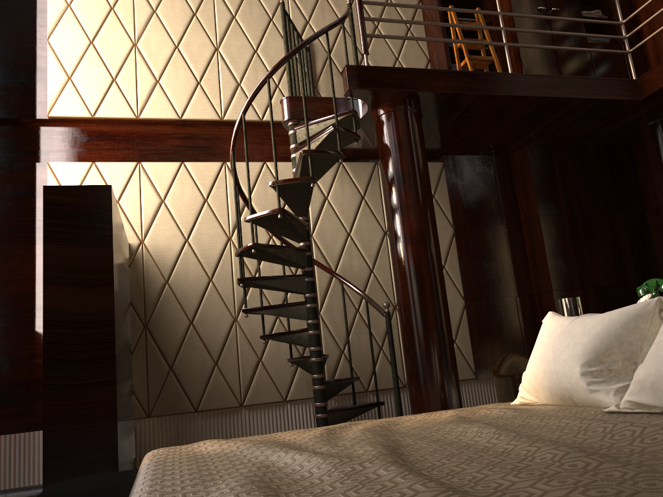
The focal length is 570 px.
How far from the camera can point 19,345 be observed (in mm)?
3655

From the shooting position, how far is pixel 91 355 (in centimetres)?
261

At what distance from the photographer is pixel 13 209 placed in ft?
12.6

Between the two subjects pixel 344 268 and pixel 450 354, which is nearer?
pixel 450 354

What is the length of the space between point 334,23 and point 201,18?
1.34 meters

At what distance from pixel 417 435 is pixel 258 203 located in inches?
120

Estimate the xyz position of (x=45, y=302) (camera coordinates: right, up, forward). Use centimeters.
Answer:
(-130, -25, 261)

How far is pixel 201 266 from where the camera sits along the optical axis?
4.06 m

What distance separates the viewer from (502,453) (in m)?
1.04

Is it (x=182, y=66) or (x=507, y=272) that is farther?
(x=507, y=272)

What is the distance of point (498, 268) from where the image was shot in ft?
15.3

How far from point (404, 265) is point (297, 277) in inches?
26.5

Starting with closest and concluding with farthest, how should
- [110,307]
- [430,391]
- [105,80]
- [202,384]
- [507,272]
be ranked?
[110,307]
[430,391]
[202,384]
[105,80]
[507,272]

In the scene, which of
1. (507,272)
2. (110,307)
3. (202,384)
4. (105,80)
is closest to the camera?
(110,307)

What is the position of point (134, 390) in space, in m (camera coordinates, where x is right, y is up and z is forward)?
(-1.28, -0.93, 3.75)

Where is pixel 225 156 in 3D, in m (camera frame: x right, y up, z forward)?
(-0.81, 0.70, 4.38)

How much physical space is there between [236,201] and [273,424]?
155 cm

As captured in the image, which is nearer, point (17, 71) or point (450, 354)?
point (450, 354)

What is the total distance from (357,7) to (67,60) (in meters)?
2.12

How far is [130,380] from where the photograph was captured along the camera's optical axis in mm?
3534

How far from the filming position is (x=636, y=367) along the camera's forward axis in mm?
1527

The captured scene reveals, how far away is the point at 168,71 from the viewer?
430 centimetres

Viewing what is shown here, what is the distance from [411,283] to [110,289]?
1696 millimetres
